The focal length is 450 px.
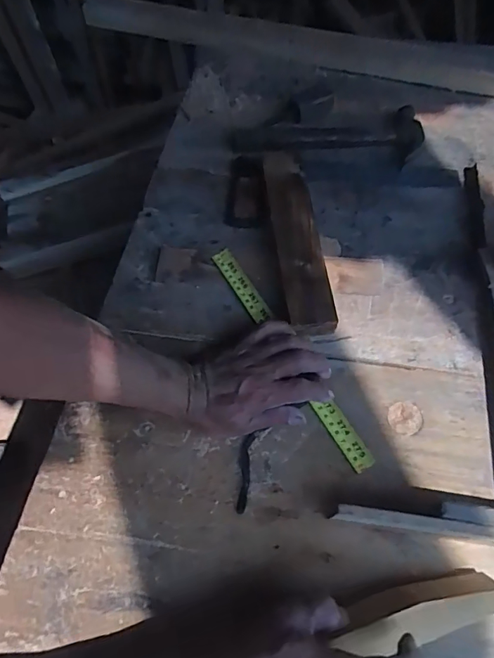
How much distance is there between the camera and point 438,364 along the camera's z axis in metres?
0.48

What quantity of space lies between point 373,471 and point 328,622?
142 millimetres

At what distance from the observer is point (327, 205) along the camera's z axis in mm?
594

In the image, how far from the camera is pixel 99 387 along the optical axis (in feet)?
1.19

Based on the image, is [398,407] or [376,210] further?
[376,210]

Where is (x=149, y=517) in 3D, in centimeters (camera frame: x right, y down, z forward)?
(-9.1, 17.5, 42.3)

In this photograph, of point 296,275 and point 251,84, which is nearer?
point 296,275

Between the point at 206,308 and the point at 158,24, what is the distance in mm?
607

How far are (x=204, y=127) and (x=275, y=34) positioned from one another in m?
0.22

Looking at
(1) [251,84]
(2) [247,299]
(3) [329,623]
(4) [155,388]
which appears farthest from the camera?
(1) [251,84]

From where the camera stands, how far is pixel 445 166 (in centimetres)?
62.3

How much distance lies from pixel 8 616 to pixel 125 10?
3.060 feet

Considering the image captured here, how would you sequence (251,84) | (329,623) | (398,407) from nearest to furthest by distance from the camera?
1. (329,623)
2. (398,407)
3. (251,84)

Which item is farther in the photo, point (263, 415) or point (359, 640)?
point (263, 415)

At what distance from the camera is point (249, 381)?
41.7 centimetres

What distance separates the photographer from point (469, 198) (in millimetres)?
586

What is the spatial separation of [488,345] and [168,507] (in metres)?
0.38

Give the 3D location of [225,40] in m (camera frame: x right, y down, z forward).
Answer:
(-0.037, -0.485, 0.763)

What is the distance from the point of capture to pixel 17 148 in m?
1.58

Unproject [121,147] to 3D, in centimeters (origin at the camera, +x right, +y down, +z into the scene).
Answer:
(-37.8, -54.4, 136.9)

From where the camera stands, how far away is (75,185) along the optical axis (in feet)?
4.24

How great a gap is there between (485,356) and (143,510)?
38.8cm

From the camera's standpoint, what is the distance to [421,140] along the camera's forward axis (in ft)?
2.06
